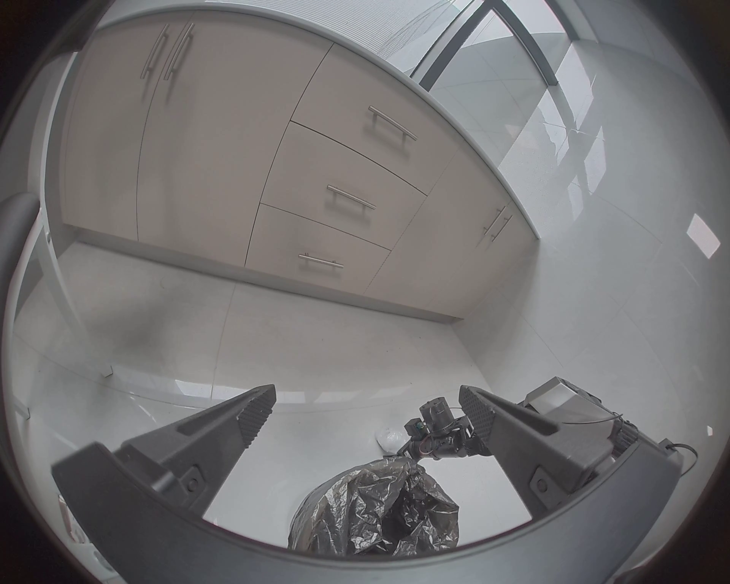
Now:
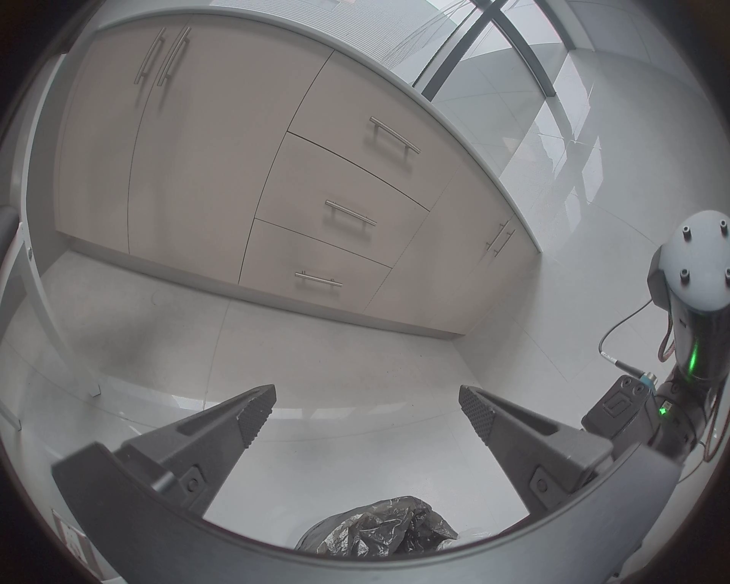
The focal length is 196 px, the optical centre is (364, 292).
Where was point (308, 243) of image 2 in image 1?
[311, 226]
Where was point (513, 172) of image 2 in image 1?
[514, 159]
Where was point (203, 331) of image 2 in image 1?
[212, 312]
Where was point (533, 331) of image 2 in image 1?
[529, 315]
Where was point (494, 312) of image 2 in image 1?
[492, 297]
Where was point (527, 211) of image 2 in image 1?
[527, 198]
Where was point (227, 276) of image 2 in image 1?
[234, 259]
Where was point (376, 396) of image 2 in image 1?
[376, 373]
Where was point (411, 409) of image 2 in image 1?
[409, 386]
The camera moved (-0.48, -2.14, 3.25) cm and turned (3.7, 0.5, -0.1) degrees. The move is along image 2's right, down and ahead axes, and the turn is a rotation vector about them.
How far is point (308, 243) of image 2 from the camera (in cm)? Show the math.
Match in image 1: (311, 226)
Lens distortion: small
Corrected for the turn = (311, 226) rotated by (-3.7, -0.5, 0.1) degrees = (310, 240)
Shift in y = 240 − 243 = -3 px, too small to triangulate
Depth ≈ 52.8 cm
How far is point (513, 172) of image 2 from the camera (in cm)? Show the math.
Match in image 1: (514, 159)
Lens distortion: too large to triangulate
Depth ≈ 103.3 cm
